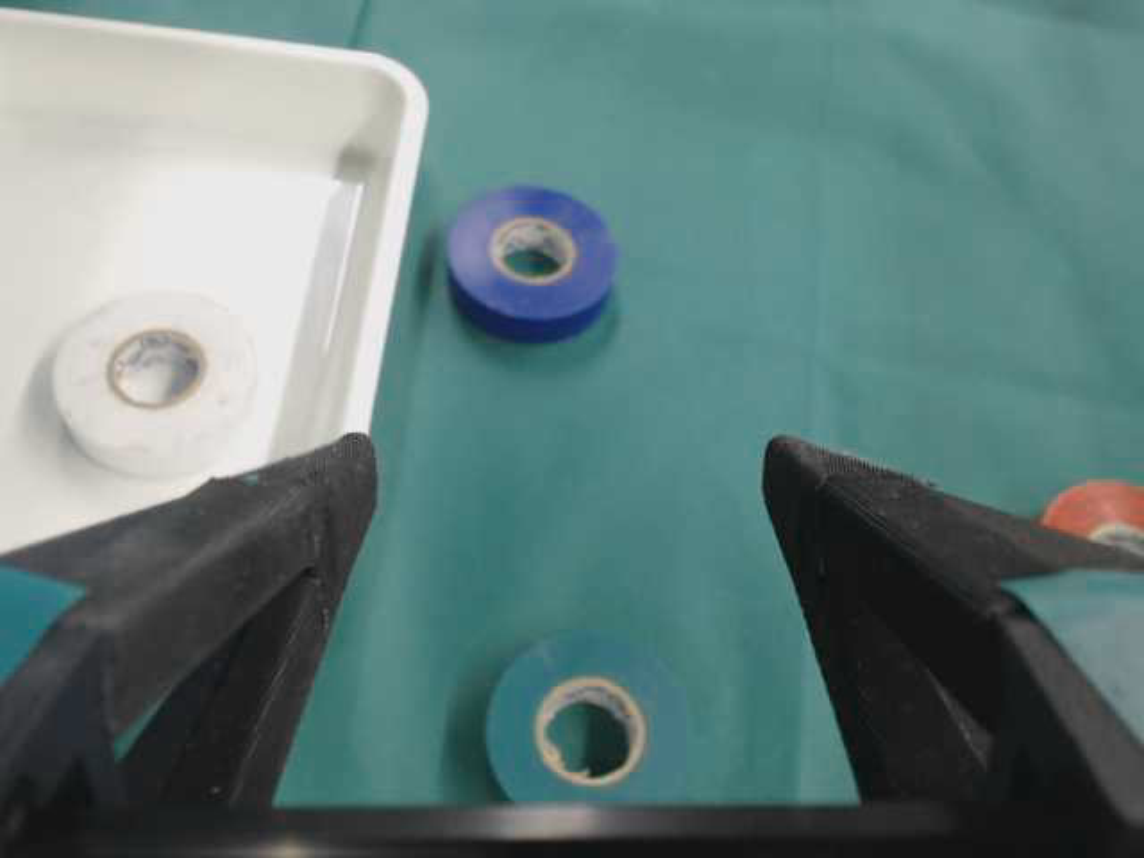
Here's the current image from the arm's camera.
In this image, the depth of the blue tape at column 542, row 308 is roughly 48.1 centimetres.
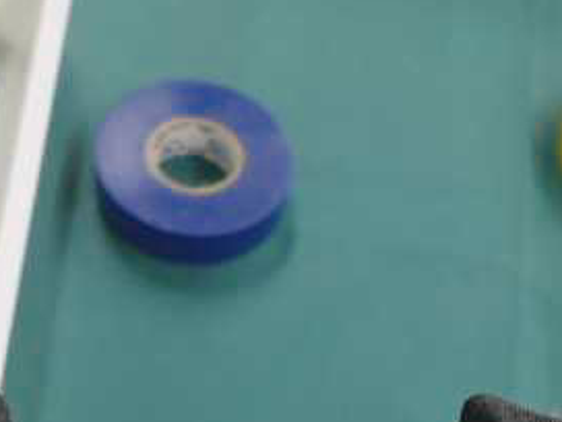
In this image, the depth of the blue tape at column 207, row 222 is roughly 47.5 centimetres.
